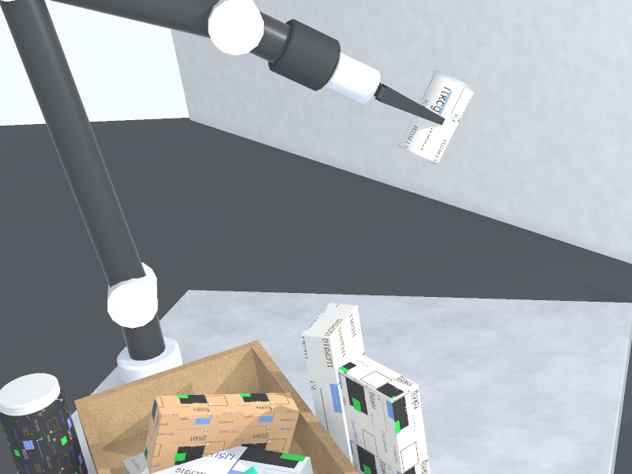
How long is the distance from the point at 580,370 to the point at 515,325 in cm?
15.5

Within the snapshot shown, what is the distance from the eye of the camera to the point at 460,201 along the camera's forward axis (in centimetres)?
422.9

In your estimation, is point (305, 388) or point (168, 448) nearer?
point (168, 448)

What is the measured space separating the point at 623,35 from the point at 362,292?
127.2 cm

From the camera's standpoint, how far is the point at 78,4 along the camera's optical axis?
127.1cm

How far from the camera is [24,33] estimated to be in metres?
1.272

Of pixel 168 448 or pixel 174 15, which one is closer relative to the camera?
pixel 168 448

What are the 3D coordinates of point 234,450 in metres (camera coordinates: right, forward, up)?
(-0.096, 1.177, -0.252)

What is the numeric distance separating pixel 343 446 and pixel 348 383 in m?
0.149

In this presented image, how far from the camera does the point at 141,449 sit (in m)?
1.321

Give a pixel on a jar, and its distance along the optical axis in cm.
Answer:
[39, 426], 120.1 cm

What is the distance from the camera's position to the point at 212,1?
1.283 meters

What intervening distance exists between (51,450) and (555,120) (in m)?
2.761

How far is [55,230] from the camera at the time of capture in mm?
4750

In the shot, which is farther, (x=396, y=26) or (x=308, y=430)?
(x=396, y=26)

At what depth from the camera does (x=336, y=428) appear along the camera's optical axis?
3.986ft

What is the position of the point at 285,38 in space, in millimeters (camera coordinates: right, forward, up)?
(-40, 1312, 261)

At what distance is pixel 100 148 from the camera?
585.2 cm
